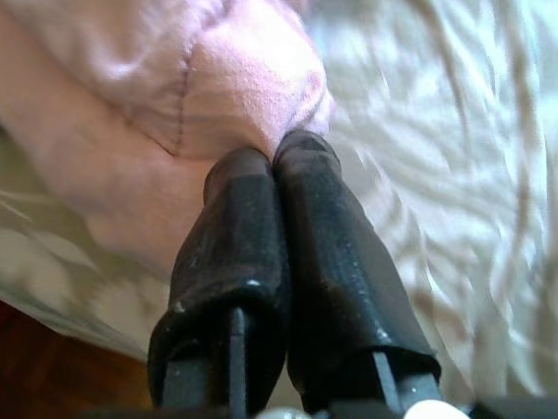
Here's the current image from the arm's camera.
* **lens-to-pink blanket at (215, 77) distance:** 9.3 centimeters
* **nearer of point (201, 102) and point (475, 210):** point (201, 102)
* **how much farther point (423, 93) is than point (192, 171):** 13.3 centimeters
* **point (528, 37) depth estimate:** 25.0 centimeters
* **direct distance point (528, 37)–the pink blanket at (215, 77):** 24.4 centimeters
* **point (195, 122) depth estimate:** 9.8 centimeters
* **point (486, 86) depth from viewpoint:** 23.8 centimeters
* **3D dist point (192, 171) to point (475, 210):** 16.5 centimeters
